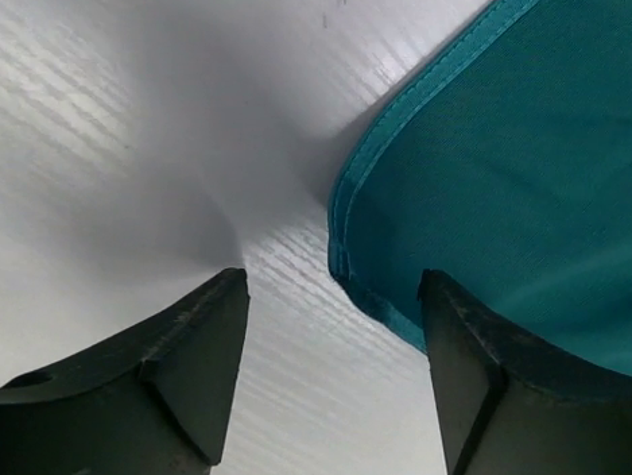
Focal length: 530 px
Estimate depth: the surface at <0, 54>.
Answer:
~123 mm
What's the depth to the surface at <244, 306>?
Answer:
~153 mm
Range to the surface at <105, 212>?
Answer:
~144 mm
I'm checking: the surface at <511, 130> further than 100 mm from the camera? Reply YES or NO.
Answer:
YES
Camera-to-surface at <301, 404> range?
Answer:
~187 mm
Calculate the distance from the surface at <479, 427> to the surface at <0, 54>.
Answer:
~128 mm
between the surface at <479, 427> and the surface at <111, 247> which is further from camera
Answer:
the surface at <111, 247>
